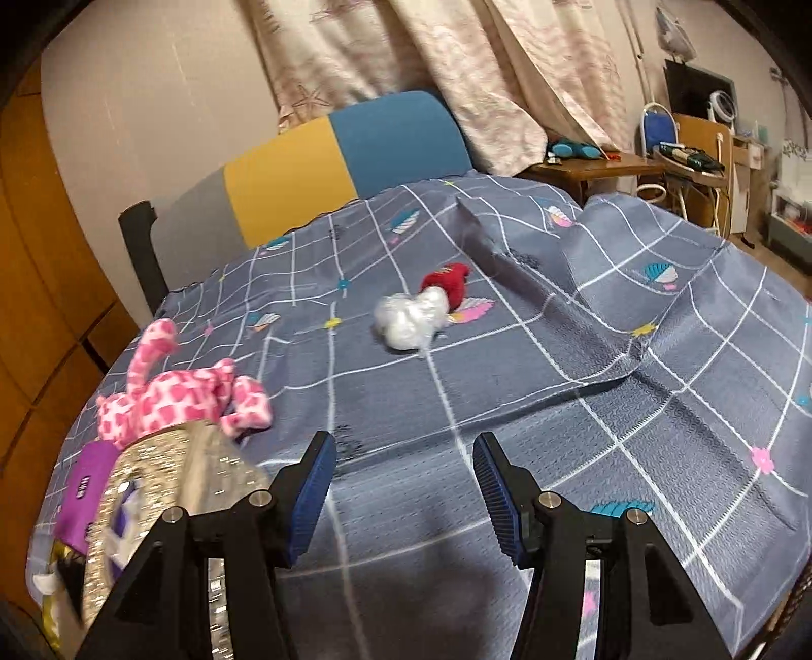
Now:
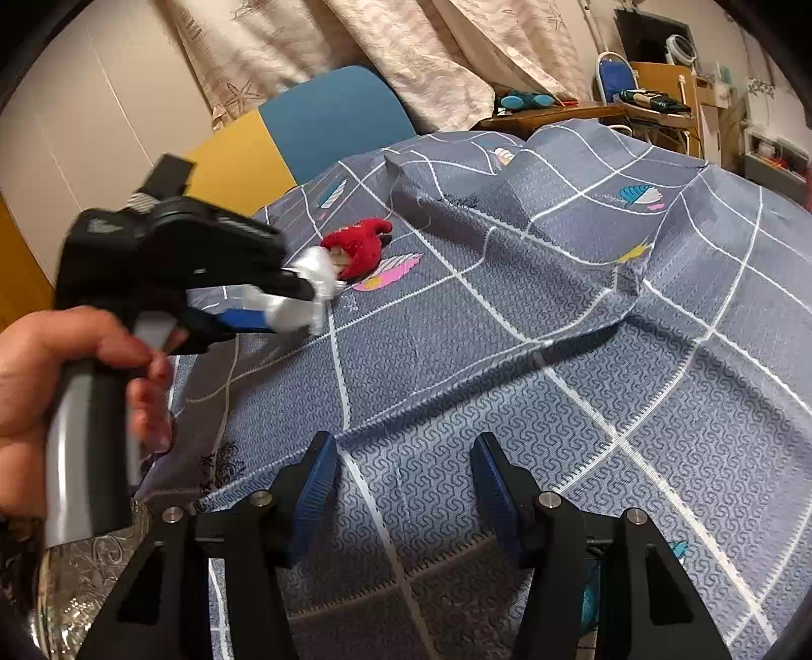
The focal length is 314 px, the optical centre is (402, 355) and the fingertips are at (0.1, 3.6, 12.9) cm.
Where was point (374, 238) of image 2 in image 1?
[461, 282]
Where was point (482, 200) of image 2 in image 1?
[544, 265]
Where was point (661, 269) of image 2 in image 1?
[661, 341]
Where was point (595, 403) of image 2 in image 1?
[606, 421]
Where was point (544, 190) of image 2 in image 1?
[589, 262]
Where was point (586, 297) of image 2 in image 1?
[609, 357]
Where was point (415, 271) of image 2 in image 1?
[490, 314]
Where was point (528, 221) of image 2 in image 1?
[575, 289]
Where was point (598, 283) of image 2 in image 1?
[618, 348]
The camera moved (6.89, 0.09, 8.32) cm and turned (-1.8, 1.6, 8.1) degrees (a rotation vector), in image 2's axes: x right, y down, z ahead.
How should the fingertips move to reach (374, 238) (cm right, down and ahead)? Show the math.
Match in image 1: (461, 282)
Lens distortion: small
Without the rotation = (461, 282) rotated by (1.8, -1.6, -8.1) degrees = (441, 265)
Parallax in x = 441 - 374 = 67 px
Pixels from centre = 441 - 402 = 39 px
Depth = (focal length * move right - pixels from centre * move ahead) / parallax = (314 * 6.89 - 39 * 8.32) / 67 = (2163.46 - 324.48) / 67 = 1838.98 / 67 = 27.4 cm
Right of the camera ≈ -2.7 cm
Down from the camera ≈ -10.7 cm
Offset = (right, down, depth) - fingertips = (-2.7, -10.7, 27.4) - (0.1, 3.6, 12.9) = (-2.8, -14.3, 14.5) cm
Between the fingers? no
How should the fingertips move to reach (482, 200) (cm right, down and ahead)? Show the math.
Match in image 1: (544, 265)
Lens distortion: too large to triangulate
Depth by eye ≈ 26.6 cm
Right of the camera ≈ 7.6 cm
Down from the camera ≈ -14.7 cm
Offset = (right, down, depth) - fingertips = (7.6, -14.7, 26.6) - (0.1, 3.6, 12.9) = (7.5, -18.3, 13.7) cm
Between the fingers? no
